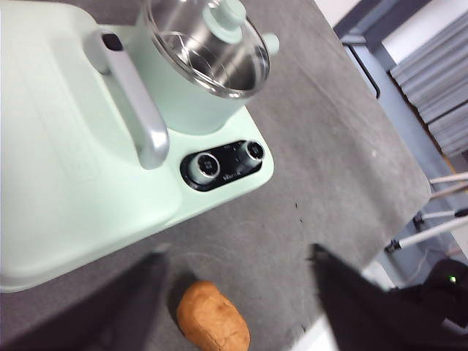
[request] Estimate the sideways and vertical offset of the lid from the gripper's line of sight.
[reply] 36 mm left and 84 mm up
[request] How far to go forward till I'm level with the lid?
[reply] 290 mm
